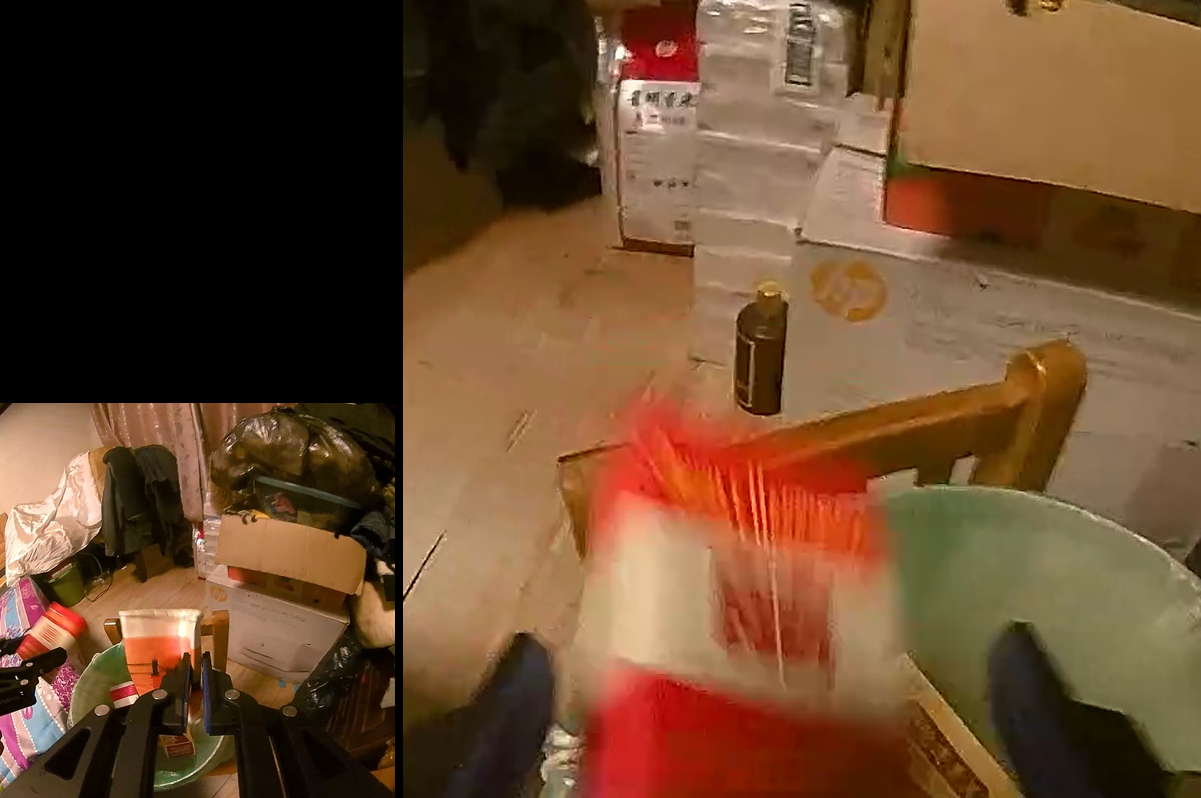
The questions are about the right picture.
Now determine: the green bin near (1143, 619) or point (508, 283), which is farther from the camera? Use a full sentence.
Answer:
Of the two, the green bin near (1143, 619) and point (508, 283), the farther is point (508, 283).
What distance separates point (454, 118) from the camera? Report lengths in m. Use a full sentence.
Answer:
Point (454, 118) sits 1.117 metres from the camera.
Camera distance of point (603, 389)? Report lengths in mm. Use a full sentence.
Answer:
The distance between the lens and point (603, 389) is 1104 millimetres.
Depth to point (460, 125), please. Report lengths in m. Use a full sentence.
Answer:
Point (460, 125) sits 1.141 metres from the camera.
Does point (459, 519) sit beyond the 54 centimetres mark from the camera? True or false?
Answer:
true
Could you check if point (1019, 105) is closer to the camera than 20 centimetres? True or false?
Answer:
false
